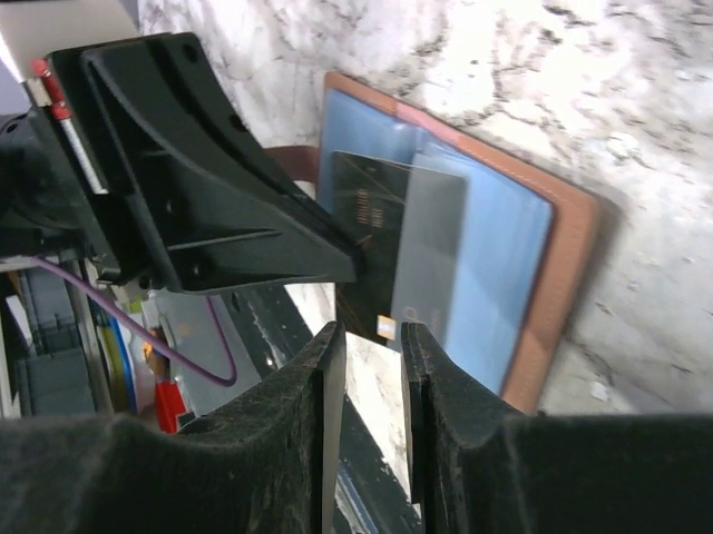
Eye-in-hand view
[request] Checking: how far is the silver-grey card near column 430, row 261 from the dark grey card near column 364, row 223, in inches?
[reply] 1.3 inches
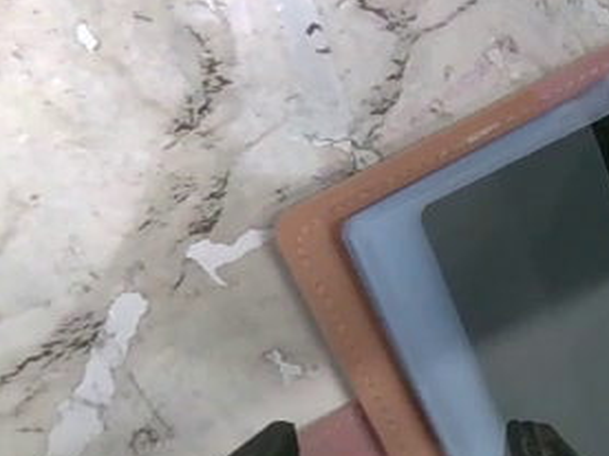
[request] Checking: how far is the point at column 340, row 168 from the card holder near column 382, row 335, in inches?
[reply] 1.3 inches
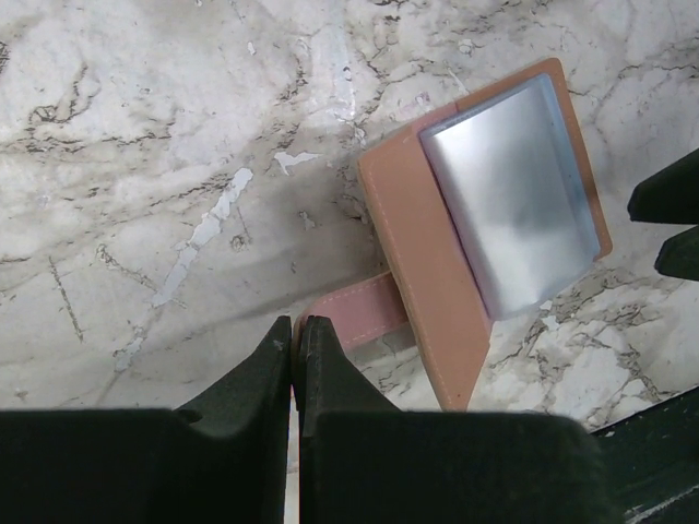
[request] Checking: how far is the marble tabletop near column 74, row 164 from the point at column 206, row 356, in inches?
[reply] 3.4 inches
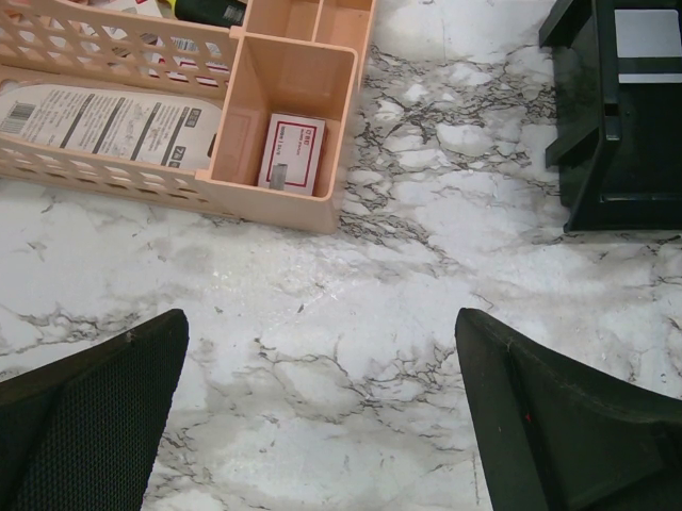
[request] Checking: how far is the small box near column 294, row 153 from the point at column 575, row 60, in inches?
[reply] 7.3 inches
